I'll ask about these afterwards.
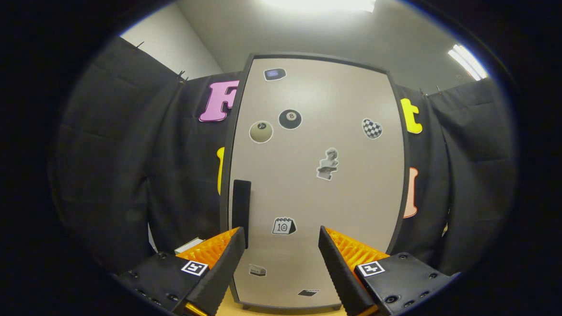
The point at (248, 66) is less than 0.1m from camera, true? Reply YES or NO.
NO.

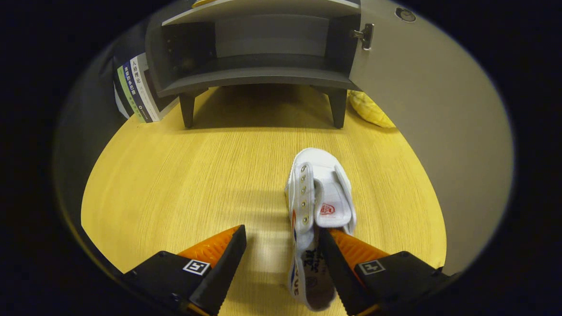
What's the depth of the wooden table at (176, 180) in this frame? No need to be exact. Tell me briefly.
Looks like 0.23m.

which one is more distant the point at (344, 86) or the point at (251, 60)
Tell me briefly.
The point at (251, 60), by depth.

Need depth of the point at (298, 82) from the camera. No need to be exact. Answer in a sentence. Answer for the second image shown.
The point at (298, 82) sits about 0.24m away.

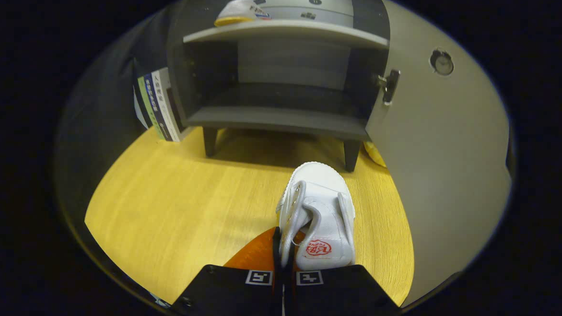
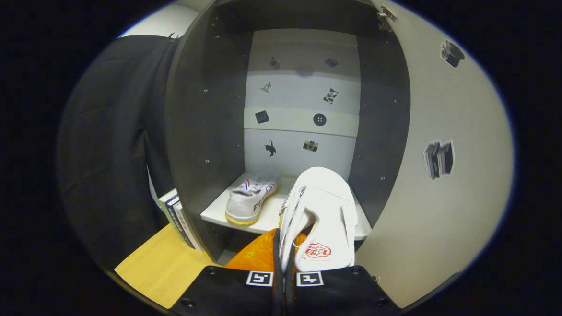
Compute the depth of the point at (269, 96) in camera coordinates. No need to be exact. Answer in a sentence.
The depth is 0.41m.

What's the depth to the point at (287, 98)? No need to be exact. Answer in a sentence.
It's about 0.41m away.

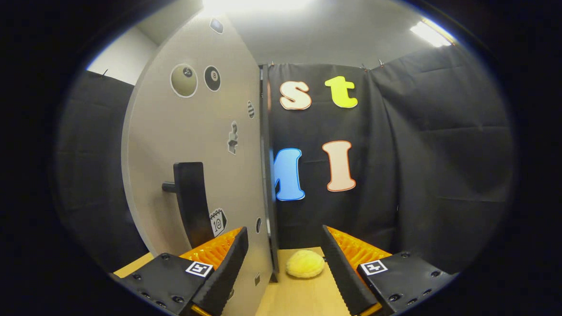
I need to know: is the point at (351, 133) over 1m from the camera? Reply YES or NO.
NO.

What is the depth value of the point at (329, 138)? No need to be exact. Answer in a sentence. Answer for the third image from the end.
It's roughly 0.48m from the lens.

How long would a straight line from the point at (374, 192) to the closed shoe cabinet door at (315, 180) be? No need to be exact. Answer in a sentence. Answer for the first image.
It comes to 0.12m.

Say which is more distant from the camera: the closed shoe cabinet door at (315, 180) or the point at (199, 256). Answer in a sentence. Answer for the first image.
The closed shoe cabinet door at (315, 180) is the farther one.

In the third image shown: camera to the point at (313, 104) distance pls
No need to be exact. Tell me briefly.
Approximately 0.36m.

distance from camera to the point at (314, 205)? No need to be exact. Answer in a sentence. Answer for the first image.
The depth is 0.24m.

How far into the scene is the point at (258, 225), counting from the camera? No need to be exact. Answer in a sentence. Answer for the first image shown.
I'd estimate 0.24m.

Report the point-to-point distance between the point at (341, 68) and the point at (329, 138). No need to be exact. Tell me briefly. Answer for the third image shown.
approx 0.28m

